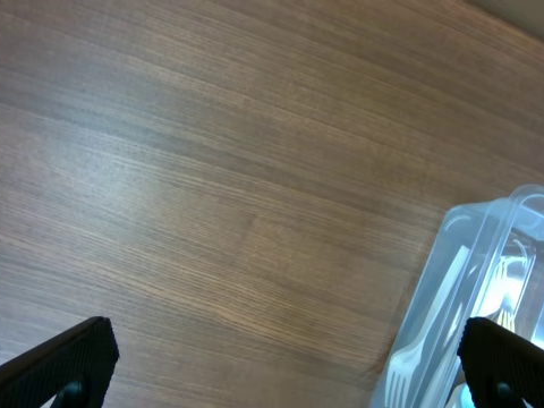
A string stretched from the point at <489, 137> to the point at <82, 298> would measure 40.9 centimetres.
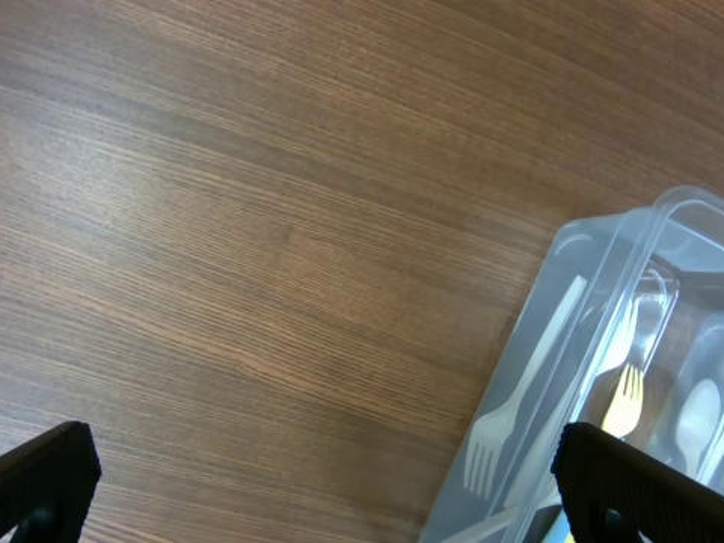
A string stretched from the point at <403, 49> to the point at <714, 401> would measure 35.3 centimetres.
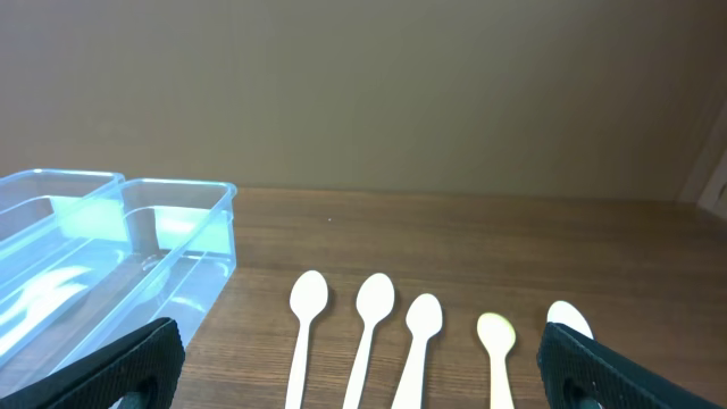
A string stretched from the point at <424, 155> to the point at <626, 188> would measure 35.2 centimetres.
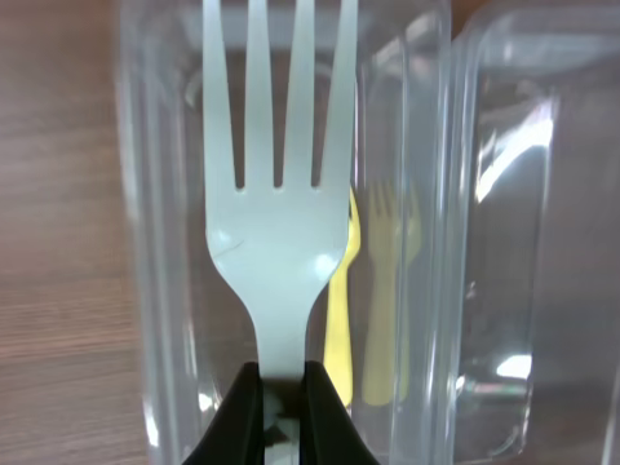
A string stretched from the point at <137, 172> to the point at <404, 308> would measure 20.1 centimetres.
